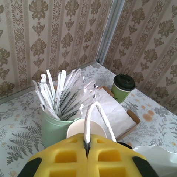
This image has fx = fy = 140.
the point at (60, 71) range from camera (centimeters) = 70.9
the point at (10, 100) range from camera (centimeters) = 52.3
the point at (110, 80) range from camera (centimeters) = 75.4
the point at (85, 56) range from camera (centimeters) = 79.8
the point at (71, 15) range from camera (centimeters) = 55.2
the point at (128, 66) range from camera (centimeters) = 81.1
